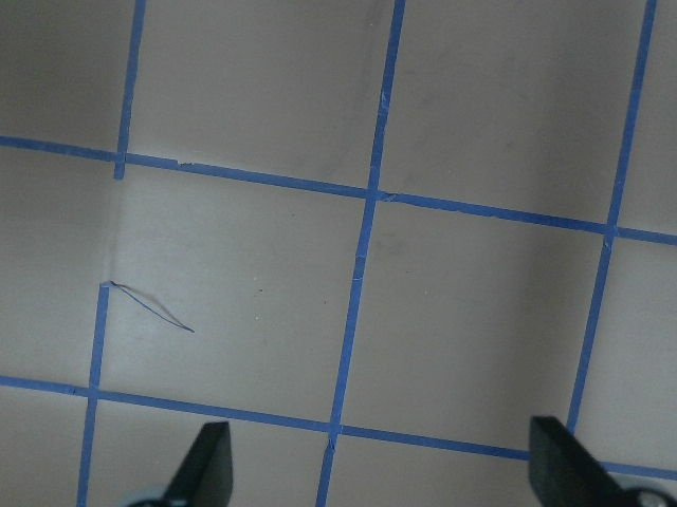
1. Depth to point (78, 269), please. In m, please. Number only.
0.486
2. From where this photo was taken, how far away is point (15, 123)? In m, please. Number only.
0.474
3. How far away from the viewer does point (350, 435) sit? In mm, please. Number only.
502
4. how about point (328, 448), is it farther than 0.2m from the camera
Yep.
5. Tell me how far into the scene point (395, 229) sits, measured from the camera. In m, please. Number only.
0.483
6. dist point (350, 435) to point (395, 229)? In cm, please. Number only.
21.5
